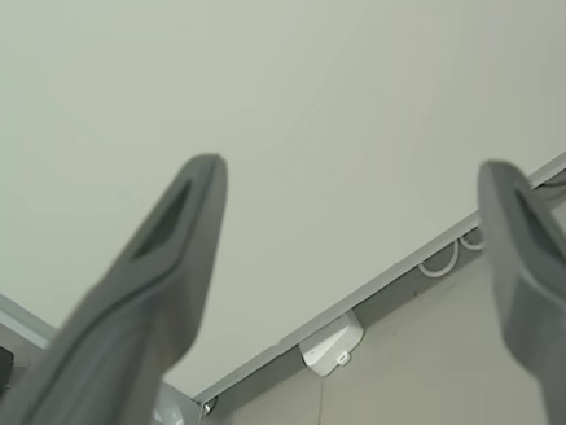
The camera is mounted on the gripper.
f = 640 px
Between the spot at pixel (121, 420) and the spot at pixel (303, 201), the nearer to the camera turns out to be the spot at pixel (121, 420).
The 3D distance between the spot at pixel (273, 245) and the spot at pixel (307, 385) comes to 258 mm.
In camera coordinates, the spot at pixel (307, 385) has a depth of 968 mm.
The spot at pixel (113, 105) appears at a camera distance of 721 mm.
